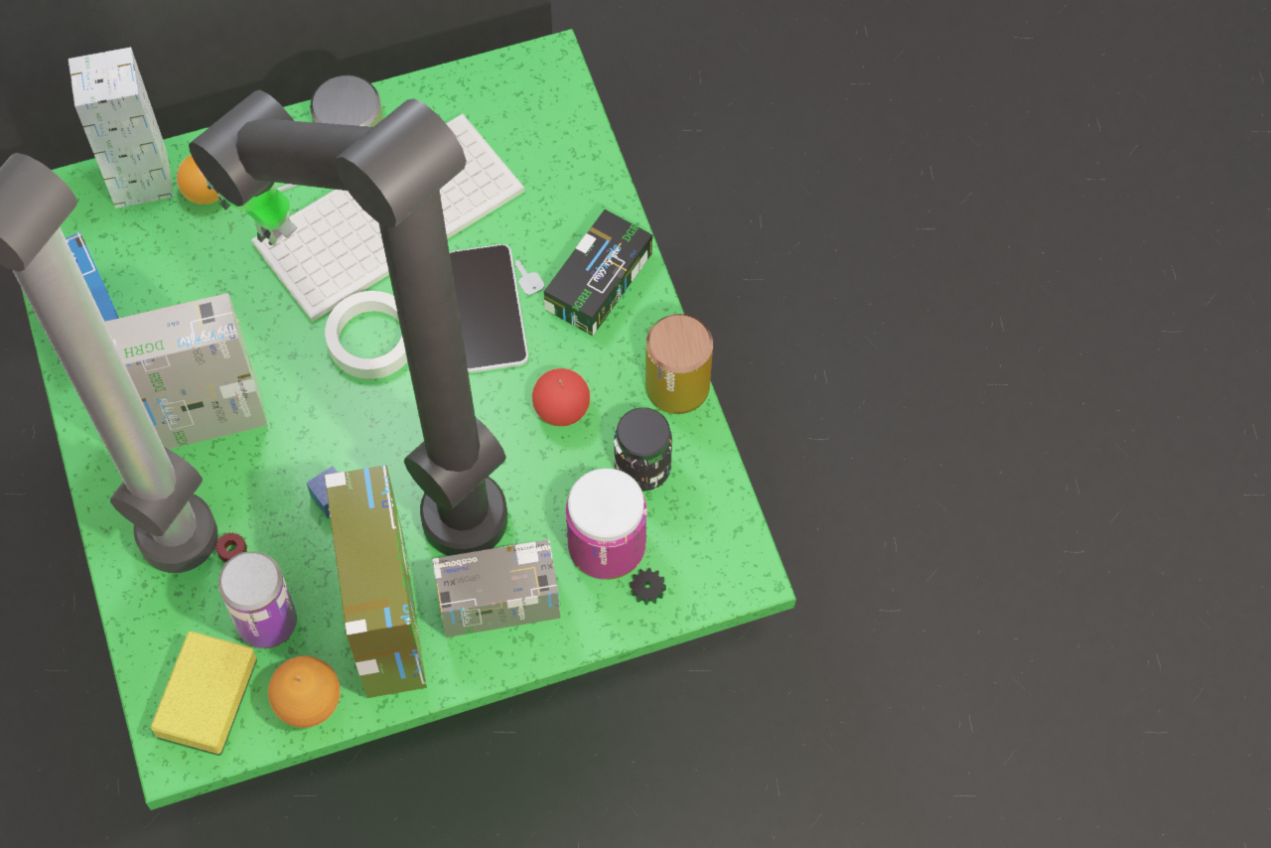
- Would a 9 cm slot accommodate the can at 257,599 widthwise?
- Yes
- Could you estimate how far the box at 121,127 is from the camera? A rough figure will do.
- 247 cm
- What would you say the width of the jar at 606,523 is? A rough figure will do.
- 8 cm
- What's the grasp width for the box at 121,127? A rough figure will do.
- 8 cm
